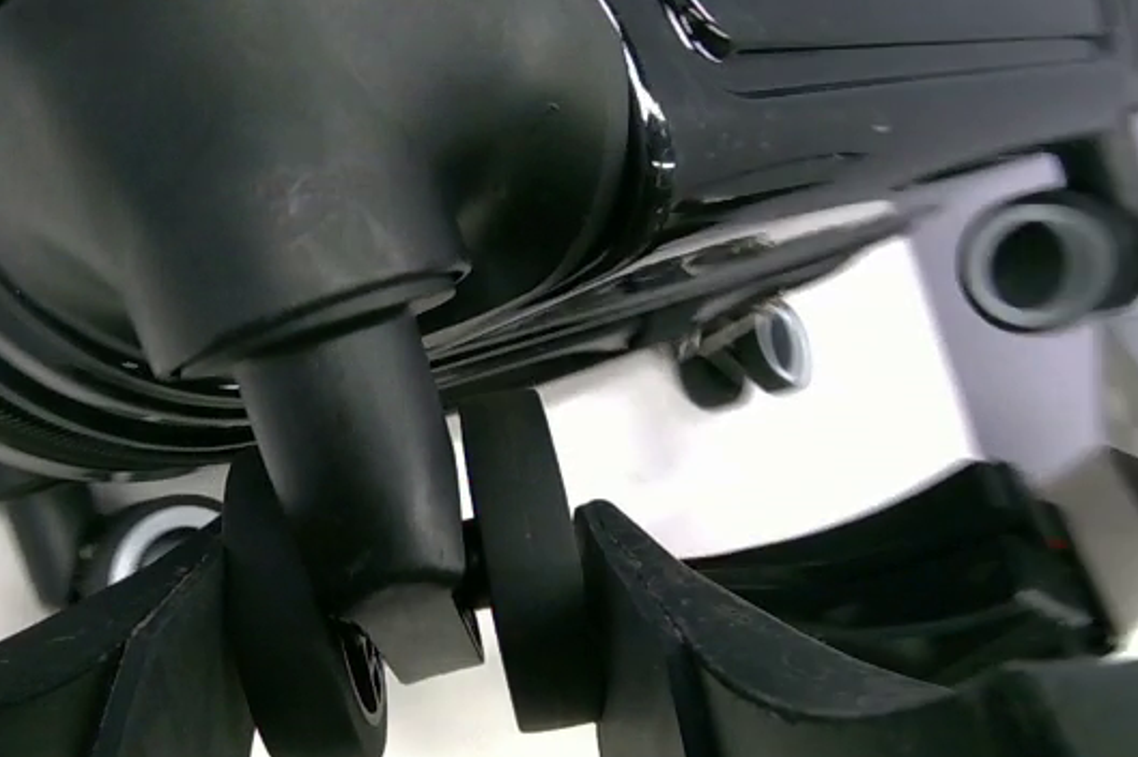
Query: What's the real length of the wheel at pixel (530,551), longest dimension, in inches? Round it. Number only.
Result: 2
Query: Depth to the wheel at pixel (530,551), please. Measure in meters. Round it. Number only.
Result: 0.12
